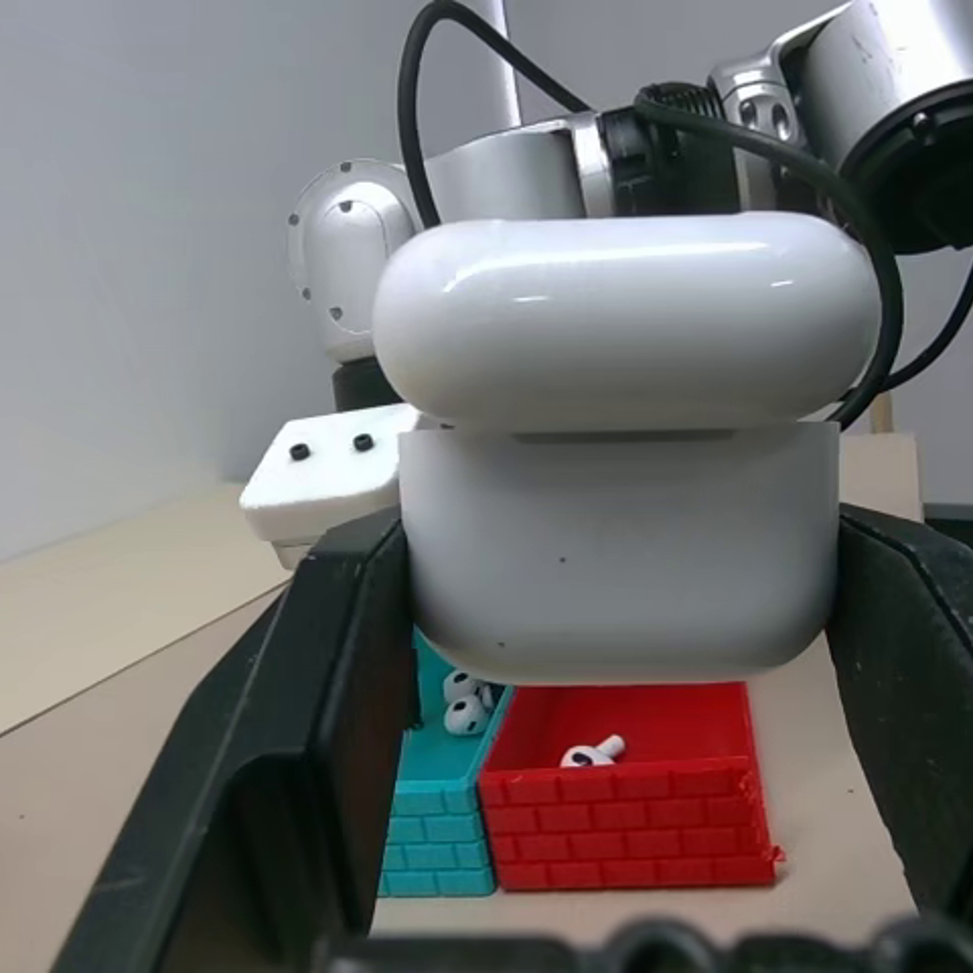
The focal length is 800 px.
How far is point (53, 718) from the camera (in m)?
0.375
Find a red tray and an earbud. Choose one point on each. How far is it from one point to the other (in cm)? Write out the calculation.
Red tray: pixel (665, 819), depth ~ 19.6 cm
Earbud: pixel (611, 749), depth ~ 25.1 cm
Offset across the image ~ 0.8 cm
Depth offset = 25.1 - 19.6 = 5.5 cm
Distance = sqrt(offset across the image**2 + depth offset**2) = sqrt(0.8**2 + 5.5**2) = 5.6 cm
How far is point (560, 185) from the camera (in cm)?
24.6
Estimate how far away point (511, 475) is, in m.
0.086
